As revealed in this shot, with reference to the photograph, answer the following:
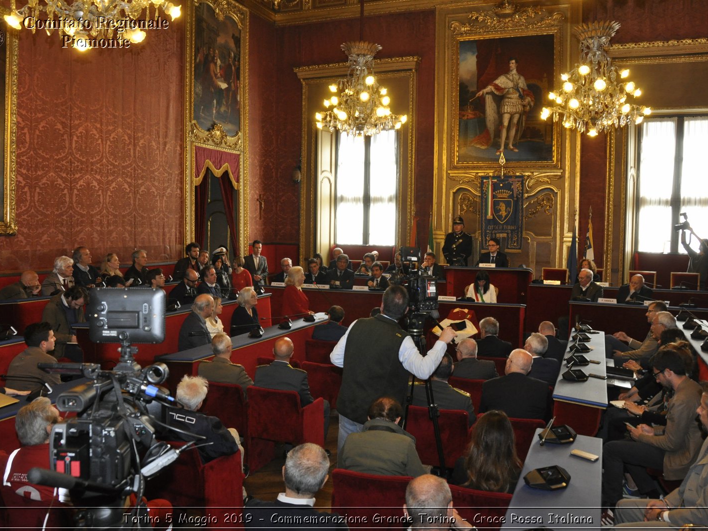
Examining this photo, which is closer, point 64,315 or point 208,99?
point 64,315

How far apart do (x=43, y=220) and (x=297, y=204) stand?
6.89m

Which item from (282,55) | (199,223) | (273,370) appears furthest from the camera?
(282,55)

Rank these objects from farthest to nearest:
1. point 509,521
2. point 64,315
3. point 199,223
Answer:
point 199,223
point 64,315
point 509,521

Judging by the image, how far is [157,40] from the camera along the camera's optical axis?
431 inches

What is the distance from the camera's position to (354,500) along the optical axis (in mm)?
2828

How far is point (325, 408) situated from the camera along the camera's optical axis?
5283mm

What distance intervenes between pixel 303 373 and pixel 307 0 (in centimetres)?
1221

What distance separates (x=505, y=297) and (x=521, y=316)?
1550mm

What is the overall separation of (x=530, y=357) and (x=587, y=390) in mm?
531

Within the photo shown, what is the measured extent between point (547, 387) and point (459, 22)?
11.1 m

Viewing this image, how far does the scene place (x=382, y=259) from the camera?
14347 millimetres

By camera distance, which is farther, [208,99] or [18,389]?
[208,99]

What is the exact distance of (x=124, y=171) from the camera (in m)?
10.3

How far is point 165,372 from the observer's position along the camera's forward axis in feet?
6.60

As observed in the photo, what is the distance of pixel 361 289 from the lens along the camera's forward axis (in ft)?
32.2

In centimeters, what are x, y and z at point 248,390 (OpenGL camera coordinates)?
(-82, -97, -464)

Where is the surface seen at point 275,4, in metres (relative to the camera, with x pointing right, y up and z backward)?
(-1.86, 6.17, -14.16)

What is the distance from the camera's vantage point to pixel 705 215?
13.0 m

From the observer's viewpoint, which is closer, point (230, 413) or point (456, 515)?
point (456, 515)

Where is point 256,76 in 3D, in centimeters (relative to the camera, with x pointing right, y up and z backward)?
(-232, 448, -1416)

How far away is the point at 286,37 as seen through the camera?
14.9 metres

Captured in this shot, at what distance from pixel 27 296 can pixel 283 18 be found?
10101 millimetres
